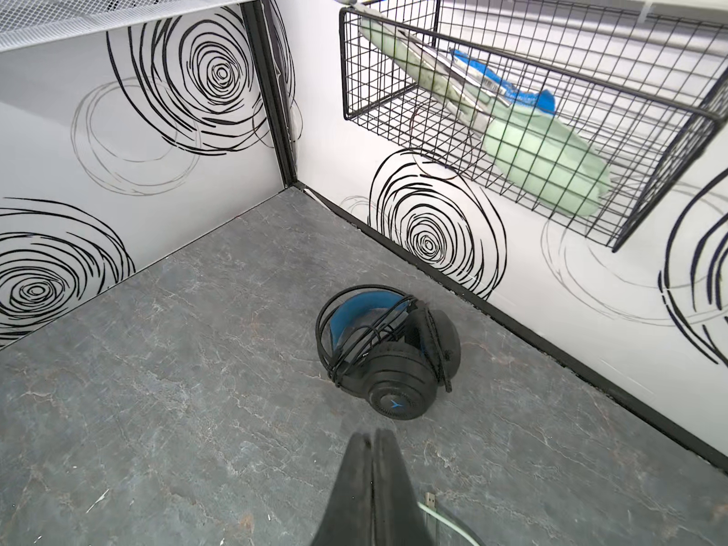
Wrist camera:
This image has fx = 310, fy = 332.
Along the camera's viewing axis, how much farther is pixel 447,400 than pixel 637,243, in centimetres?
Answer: 8.0 centimetres.
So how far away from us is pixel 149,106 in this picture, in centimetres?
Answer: 55.3 centimetres.
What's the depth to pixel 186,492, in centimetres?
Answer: 37.7 centimetres.
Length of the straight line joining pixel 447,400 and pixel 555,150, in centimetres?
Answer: 33.9 centimetres.
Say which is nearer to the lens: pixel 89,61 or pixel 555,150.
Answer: Pixel 555,150.
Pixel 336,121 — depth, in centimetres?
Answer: 63.0 centimetres.
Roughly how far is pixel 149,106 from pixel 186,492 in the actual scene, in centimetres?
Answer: 58.4 centimetres.
